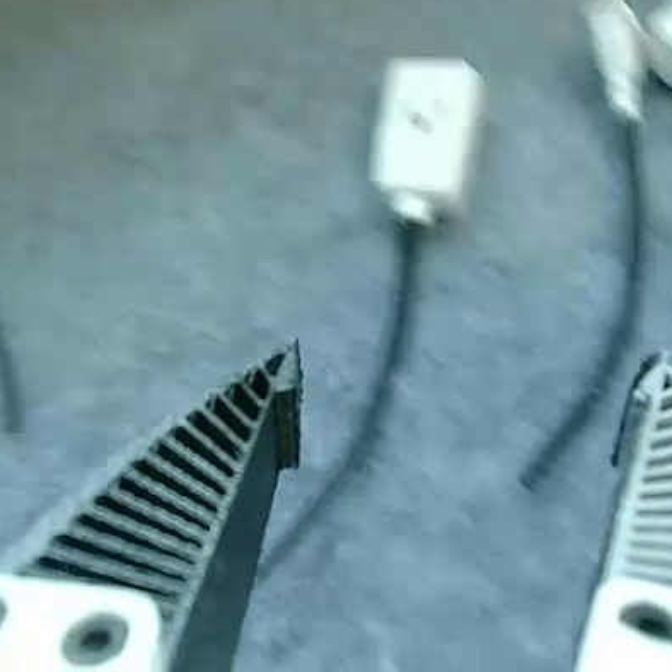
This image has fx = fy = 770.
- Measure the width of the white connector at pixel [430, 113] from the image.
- About 0.034 m
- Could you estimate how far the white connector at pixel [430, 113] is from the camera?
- About 0.261 m
